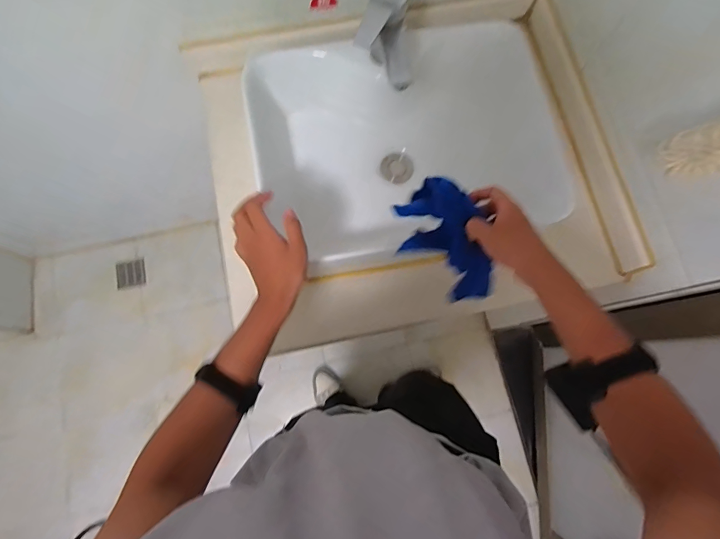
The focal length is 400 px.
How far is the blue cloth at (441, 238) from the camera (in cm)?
53.6
